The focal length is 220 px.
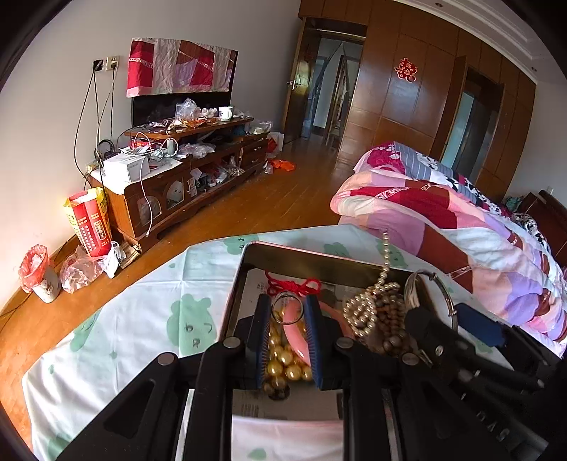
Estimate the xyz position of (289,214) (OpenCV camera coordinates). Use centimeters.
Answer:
(2.4, -20.9, 151.0)

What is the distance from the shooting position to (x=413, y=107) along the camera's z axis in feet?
6.52

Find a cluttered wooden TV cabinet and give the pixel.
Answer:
(184,167)

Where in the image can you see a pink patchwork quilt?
(443, 227)

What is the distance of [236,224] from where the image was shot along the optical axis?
4.309 feet

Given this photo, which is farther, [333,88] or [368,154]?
[333,88]

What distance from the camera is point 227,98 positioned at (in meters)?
1.42

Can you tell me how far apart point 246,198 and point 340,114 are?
304.8 centimetres

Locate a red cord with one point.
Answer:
(294, 287)

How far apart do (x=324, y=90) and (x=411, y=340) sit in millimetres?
4533

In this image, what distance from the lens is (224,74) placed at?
1224 millimetres

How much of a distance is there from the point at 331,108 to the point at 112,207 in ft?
13.28

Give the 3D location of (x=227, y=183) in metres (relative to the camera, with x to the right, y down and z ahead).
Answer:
(-0.416, -0.437, 1.480)

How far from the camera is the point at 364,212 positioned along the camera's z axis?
0.58 m

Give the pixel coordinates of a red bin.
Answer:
(35, 273)

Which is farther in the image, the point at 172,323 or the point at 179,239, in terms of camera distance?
the point at 179,239

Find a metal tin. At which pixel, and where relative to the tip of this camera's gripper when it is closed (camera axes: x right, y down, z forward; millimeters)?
(291, 257), offset (5, -22, 81)

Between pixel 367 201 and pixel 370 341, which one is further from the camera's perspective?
pixel 367 201

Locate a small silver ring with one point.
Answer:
(288,309)

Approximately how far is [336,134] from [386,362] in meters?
4.21

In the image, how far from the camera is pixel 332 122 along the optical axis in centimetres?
360.1

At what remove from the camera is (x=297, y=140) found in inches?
132.57

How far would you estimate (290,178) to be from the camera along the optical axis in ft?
6.62
